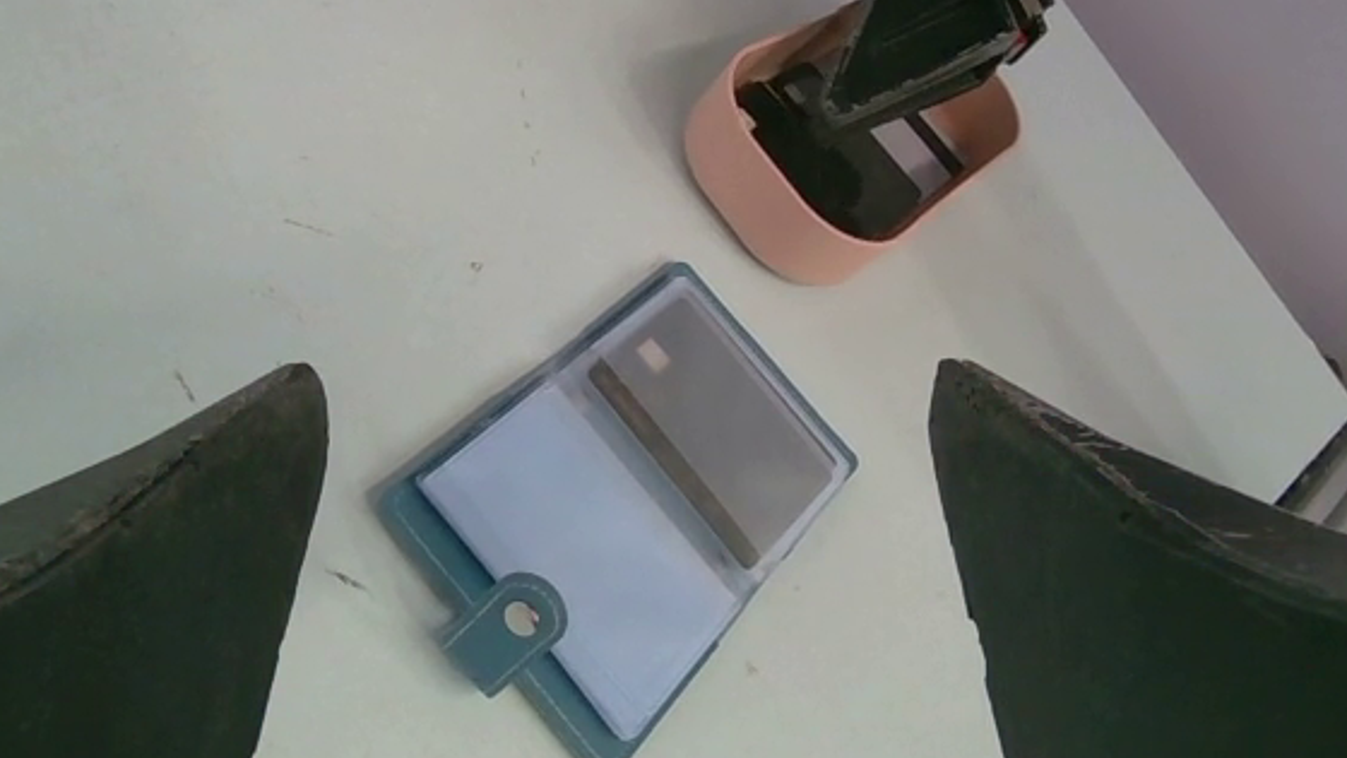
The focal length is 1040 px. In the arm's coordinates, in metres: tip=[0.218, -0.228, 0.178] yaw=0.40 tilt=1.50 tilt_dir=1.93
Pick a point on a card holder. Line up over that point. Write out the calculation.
Card holder: pixel (607, 506)
Where the gripper would land: (315, 659)
Error right in the picture ≈ 0.079 m
Error up in the picture ≈ 0.053 m
Picture right, in the arm's axes = (cos(yaw), sin(yaw)) = (cos(0.40), sin(0.40)) = (0.921, 0.389)
Picture up, in the arm's axes = (-sin(yaw), cos(yaw)) = (-0.389, 0.921)
Move = error right * picture right + error up * picture up = 0.079 * (0.921, 0.389) + 0.053 * (-0.389, 0.921) = (0.052, 0.080) m
New position = tip + move = (0.218, -0.228) + (0.052, 0.080) = (0.270, -0.148) m
Length of the move = sqrt(0.052^2 + 0.080^2) = 0.095 m
Lined up to begin with (within 0.02 m)? 0.095 >= 0.02, so no
